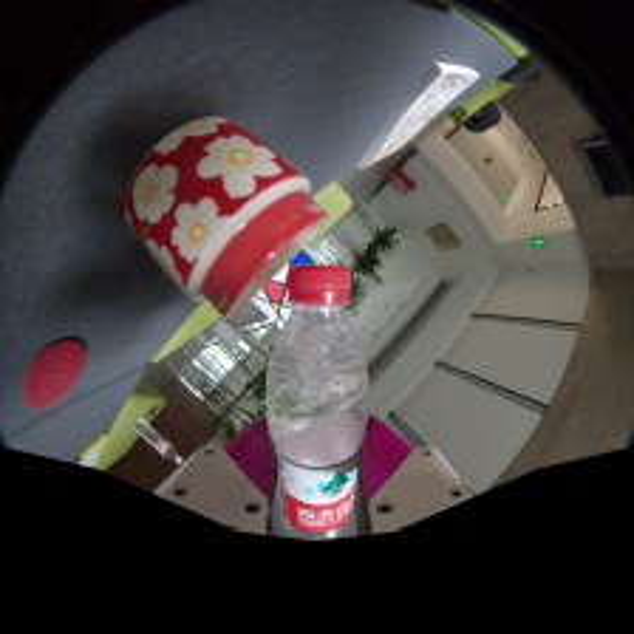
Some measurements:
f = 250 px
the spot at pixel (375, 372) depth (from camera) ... 541 centimetres
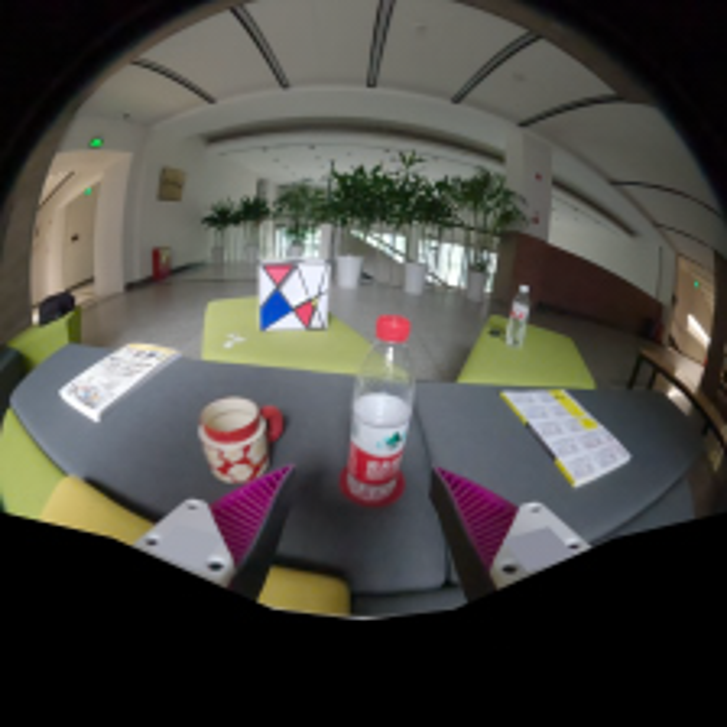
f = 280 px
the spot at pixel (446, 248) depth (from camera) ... 490 centimetres
